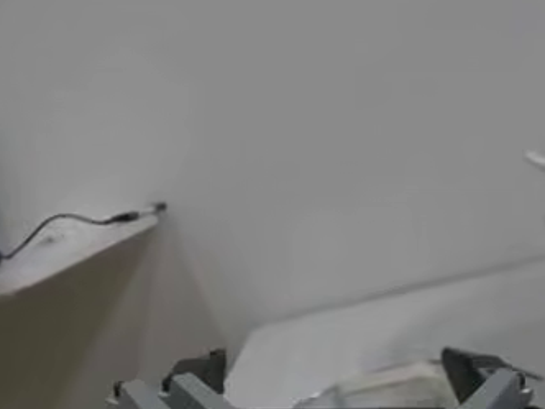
camera depth of the surface at (184, 122) ... 81.0 cm
sensor-to-surface at (417, 322) distance ... 65.0 cm
depth at the surface at (404, 220) ... 77.5 cm
the surface at (338, 390) depth value ... 42.4 cm
measured depth of the surface at (114, 234) ... 71.9 cm
the surface at (22, 347) or the surface at (294, 138) nearer camera ... the surface at (294, 138)
